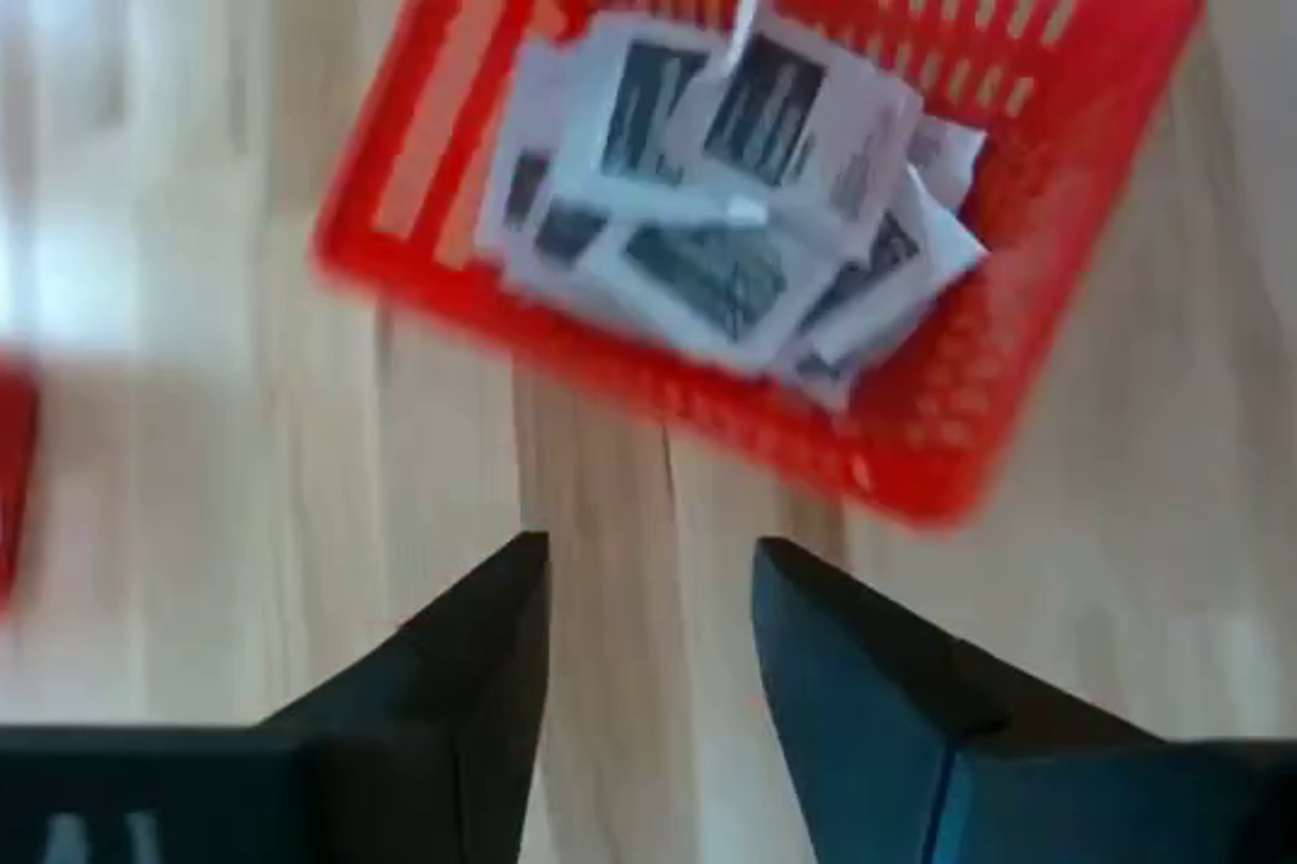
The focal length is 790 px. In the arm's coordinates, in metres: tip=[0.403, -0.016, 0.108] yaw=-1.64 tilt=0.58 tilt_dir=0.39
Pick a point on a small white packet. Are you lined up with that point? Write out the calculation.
Small white packet: at (790, 131)
Going straight down, the gripper lands at: (744, 575)
Offset right in the image ≈ 0.018 m
Offset up in the image ≈ 0.106 m
Image right, in the arm's axes = (cos(yaw), sin(yaw)) = (cos(-1.64), sin(-1.64)) = (-0.069, -0.998)
Image up, in the arm's axes = (-sin(yaw), cos(yaw)) = (0.998, -0.069)
Move = offset right * image right + offset up * image up = 0.018 * (-0.069, -0.998) + 0.106 * (0.998, -0.069) = (0.105, -0.025) m
New position = tip + move = (0.403, -0.016) + (0.105, -0.025) = (0.508, -0.041) m
Distance to move = sqrt(0.105^2 + (-0.025)^2) = 0.108 m
Lined up (within 0.02 m)? 0.108 >= 0.02, so no
